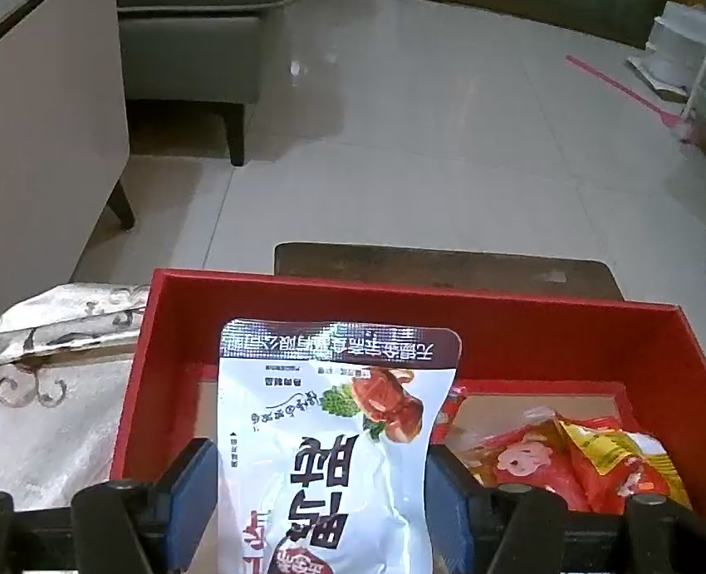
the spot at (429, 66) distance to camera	50.8 inches
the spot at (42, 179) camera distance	19.1 inches
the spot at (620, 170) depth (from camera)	43.0 inches
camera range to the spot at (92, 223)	24.8 inches
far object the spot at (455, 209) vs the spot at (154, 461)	the spot at (455, 209)
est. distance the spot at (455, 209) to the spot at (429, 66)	20.1 inches
